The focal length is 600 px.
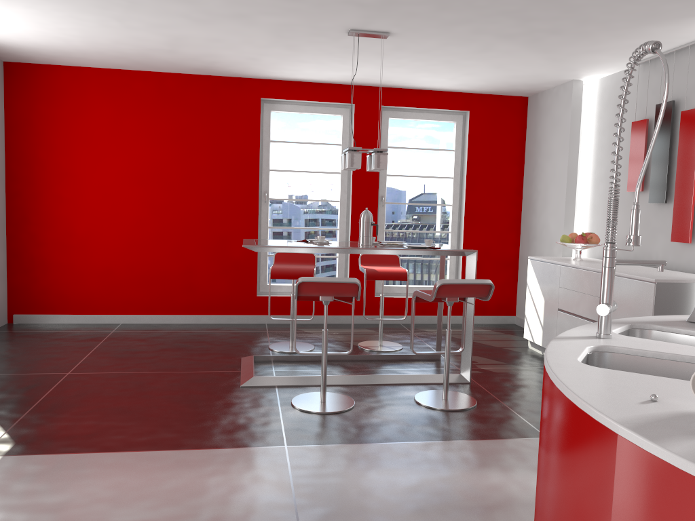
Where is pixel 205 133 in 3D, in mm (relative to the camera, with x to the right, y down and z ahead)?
(-1480, -1324, 6263)

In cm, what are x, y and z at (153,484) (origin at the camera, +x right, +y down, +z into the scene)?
(-88, 102, 273)

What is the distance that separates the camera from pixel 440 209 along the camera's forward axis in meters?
6.88

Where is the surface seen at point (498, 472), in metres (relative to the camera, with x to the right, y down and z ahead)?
(0.75, 1.05, 2.98)

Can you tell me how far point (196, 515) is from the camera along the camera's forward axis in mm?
2473

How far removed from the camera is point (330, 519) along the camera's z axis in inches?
97.4

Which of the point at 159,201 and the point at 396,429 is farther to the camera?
the point at 159,201

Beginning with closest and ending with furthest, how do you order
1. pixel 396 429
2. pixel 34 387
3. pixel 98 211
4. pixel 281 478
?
1. pixel 281 478
2. pixel 396 429
3. pixel 34 387
4. pixel 98 211

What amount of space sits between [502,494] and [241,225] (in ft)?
14.3

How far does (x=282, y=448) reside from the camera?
3.19 metres

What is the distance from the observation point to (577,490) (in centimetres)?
131

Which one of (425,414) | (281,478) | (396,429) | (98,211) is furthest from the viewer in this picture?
(98,211)

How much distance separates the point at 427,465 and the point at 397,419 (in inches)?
25.8

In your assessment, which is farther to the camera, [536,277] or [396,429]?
[536,277]

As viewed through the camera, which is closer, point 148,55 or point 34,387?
point 34,387

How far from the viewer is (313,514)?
2511mm

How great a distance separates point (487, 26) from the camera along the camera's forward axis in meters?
4.30

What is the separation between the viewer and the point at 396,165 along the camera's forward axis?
675cm

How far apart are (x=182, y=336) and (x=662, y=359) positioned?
15.6 ft

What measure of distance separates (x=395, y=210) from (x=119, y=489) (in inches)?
184

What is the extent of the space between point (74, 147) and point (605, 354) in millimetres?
5685

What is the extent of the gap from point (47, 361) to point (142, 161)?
2.35m

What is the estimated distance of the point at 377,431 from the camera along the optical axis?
347 centimetres
